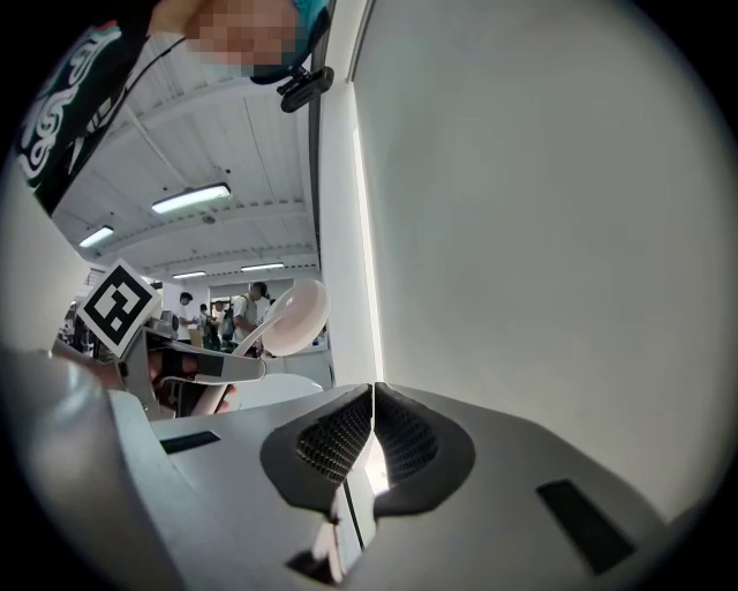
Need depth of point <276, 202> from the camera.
Point <276, 202> lies at roughly 2.465 m from the camera.

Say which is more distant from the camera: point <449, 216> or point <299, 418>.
Measured from the camera, the farther of point <449, 216> and point <299, 418> is point <449, 216>.

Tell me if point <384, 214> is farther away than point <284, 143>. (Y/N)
N

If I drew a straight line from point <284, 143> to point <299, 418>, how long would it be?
The straight-line distance between point <284, 143> and point <299, 418> is 2.465 m.

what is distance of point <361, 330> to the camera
The camera is separated from point <361, 330> by 0.595 m.

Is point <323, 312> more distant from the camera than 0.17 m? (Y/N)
Y

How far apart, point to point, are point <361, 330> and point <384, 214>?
Point <361, 330> and point <384, 214> are 0.383 m apart.

